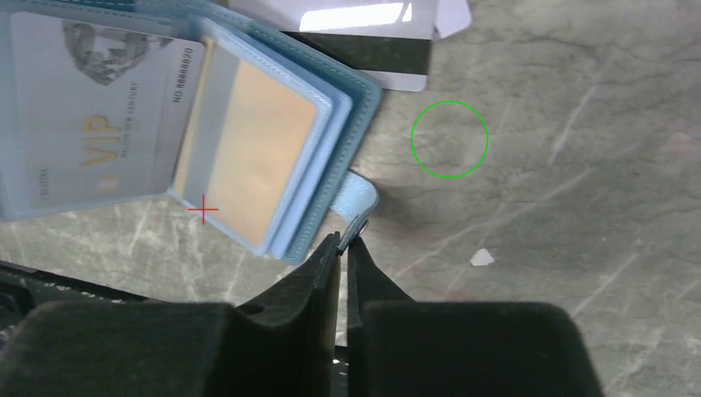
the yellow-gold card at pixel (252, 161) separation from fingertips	5.4 cm.
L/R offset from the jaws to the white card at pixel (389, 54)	1.8 cm right.
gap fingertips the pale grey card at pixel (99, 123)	10.7 cm.
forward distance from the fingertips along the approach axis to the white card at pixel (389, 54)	5.1 cm.
